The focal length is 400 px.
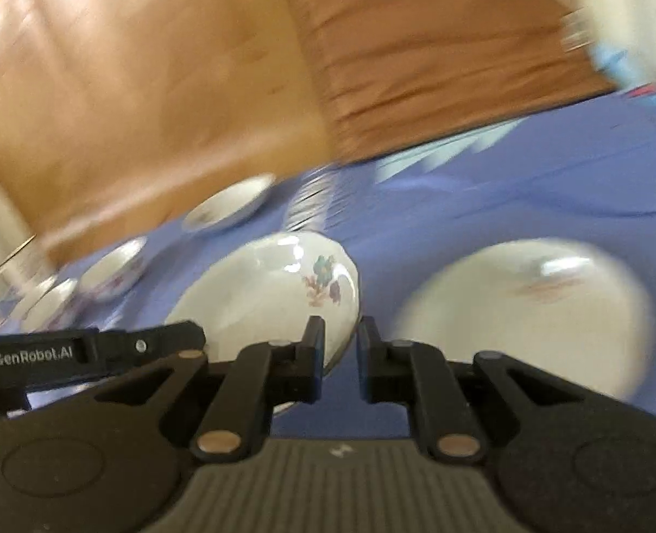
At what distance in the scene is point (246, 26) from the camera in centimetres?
45.2

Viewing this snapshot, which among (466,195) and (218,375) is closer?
(218,375)

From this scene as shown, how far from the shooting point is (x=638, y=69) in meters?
0.372

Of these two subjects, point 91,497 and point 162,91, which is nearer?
point 91,497

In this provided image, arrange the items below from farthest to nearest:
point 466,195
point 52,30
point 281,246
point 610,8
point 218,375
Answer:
point 52,30 > point 610,8 > point 466,195 > point 281,246 > point 218,375

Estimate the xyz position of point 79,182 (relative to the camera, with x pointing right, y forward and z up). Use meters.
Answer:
(-0.450, 0.621, 0.140)

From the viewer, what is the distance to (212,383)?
0.082 meters

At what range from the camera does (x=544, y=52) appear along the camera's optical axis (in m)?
0.412

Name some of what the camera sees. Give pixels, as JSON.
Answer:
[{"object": "dish", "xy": [231, 207]}]

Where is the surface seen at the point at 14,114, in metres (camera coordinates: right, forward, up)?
(-0.578, 0.536, 0.260)

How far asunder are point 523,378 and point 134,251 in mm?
438

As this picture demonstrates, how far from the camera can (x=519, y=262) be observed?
0.187m

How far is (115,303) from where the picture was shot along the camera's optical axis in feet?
1.329

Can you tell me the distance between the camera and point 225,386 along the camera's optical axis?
0.248 ft

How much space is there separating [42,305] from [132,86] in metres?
0.338

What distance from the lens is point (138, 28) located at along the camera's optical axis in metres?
0.453

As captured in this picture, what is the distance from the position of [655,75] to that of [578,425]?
59.6 cm

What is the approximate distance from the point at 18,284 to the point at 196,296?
0.643 m
